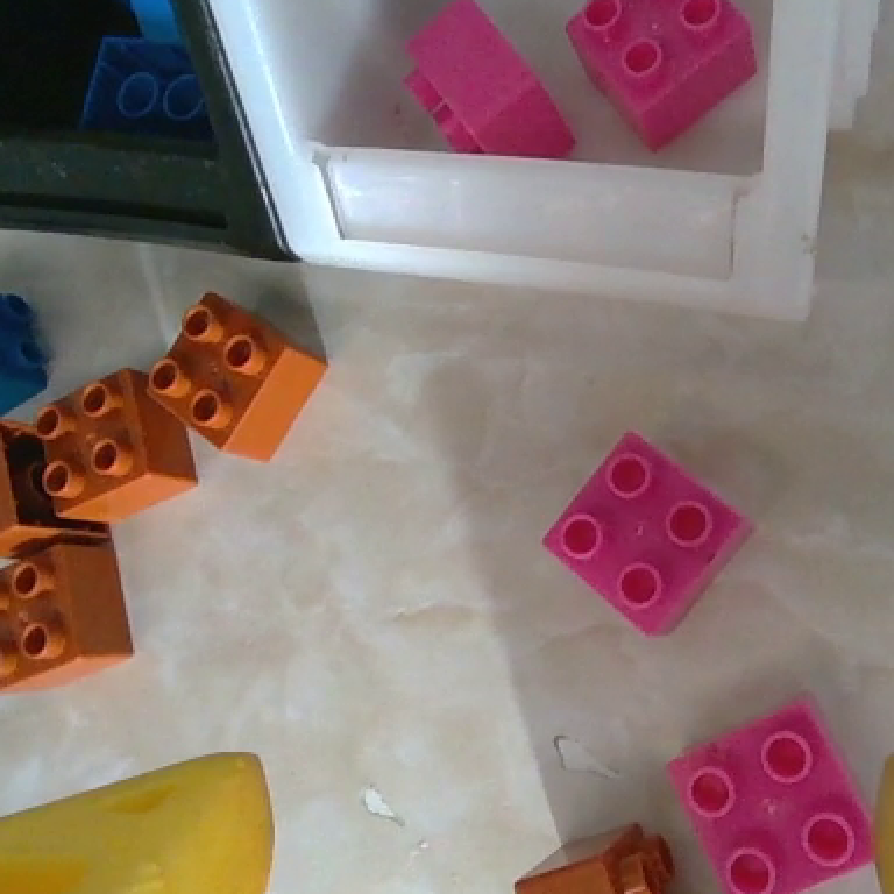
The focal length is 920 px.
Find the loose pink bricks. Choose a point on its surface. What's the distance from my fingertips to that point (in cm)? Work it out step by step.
Where the fingertips would meet: at (574, 800), depth ≈ 9.3 cm
Loose pink bricks: at (643, 529), depth ≈ 19.1 cm
Forward = object depth - fingertip depth = 19.1 - 9.3 = 9.8 cm
Right of the fingertips ≈ 1.5 cm
Down from the fingertips ≈ -2.0 cm
Total distance = √(forward² + right² + down²) = √(9.8² + 1.5² + (-2.0)²) = 10.1 cm
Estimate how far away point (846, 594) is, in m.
0.196
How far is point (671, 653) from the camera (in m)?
0.205
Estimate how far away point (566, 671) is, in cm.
21.2
